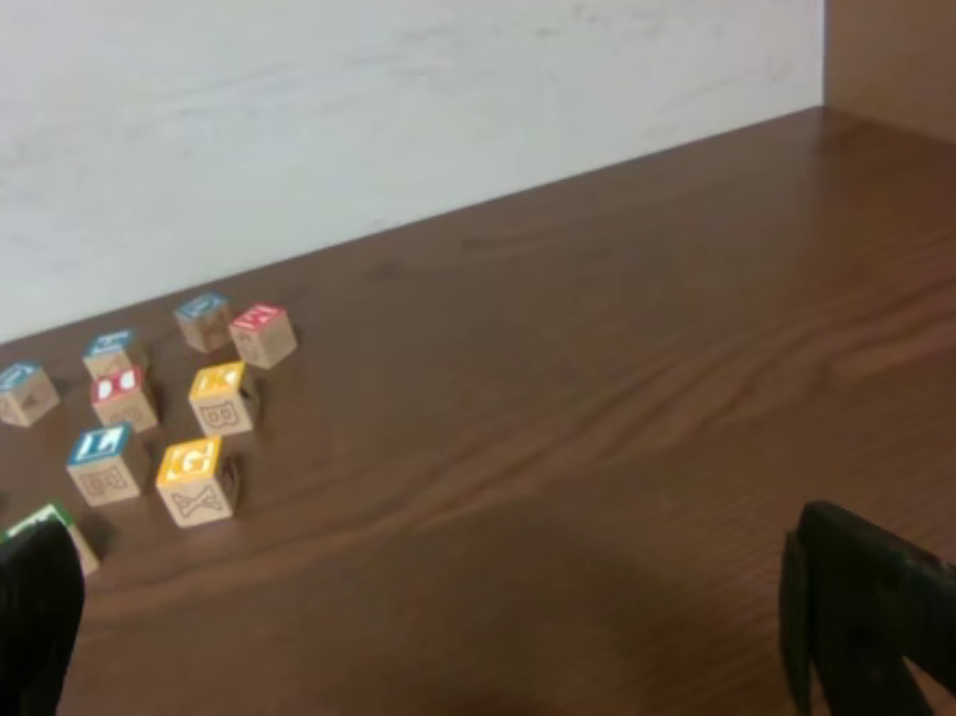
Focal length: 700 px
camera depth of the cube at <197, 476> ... 34.2 centimetres
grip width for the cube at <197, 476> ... 3.8 centimetres
